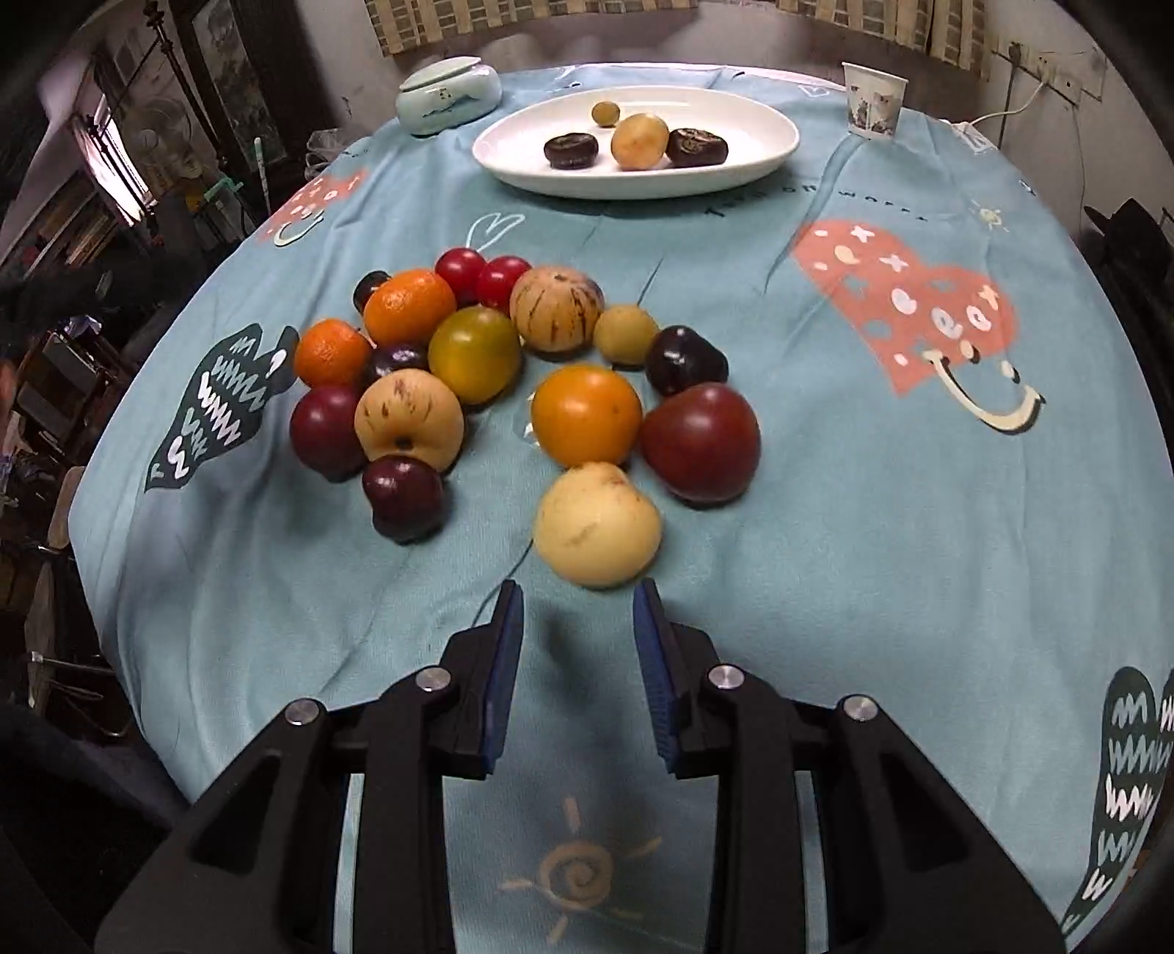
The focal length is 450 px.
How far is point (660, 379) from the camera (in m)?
0.164
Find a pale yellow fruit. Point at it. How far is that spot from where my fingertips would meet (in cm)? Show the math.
Where the fingertips would meet: pixel (585, 604), depth ≈ 12.9 cm
Pale yellow fruit: pixel (595, 525), depth ≈ 12.4 cm
Ahead = object depth - fingertip depth = 12.4 - 12.9 = -0.5 cm
Right of the fingertips ≈ 0.3 cm
Down from the fingertips ≈ -2.4 cm
Total distance = sqrt(ahead^2 + right^2 + down^2) = sqrt((-0.5)^2 + 0.3^2 + (-2.4)^2) = 2.5 cm
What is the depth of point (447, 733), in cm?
7.2
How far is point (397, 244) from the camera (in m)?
0.274
